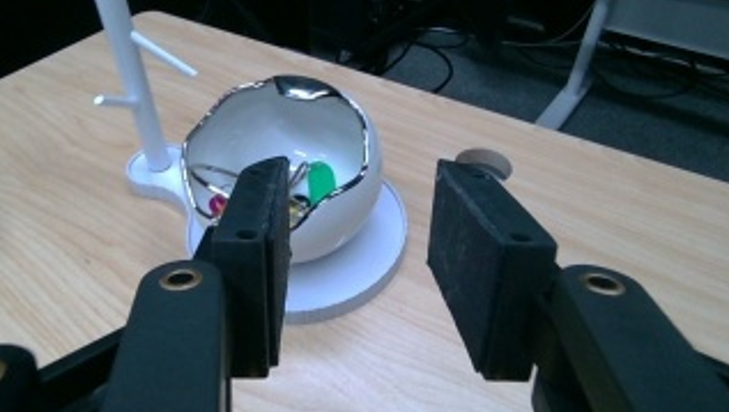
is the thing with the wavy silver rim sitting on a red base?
No, the base is white.
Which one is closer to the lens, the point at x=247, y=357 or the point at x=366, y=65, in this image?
the point at x=247, y=357
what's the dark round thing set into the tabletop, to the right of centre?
It looks like a round cable hole in the table.
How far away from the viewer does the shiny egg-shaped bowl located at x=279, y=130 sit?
38.3 cm
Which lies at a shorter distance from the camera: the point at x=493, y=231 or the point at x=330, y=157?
the point at x=493, y=231
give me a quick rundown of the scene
A white bowl with an uneven silver rim sits on a pale stand on a light wood table, with small colourful items inside it. A post with short pegs rises from the stand, and two black gripper fingers are in the foreground. Behind the table there are cables on a dark floor.
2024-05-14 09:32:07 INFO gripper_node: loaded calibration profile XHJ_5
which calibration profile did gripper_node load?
It loaded calibration profile XHJ_5.
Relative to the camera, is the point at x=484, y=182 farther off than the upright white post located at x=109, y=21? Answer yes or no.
no
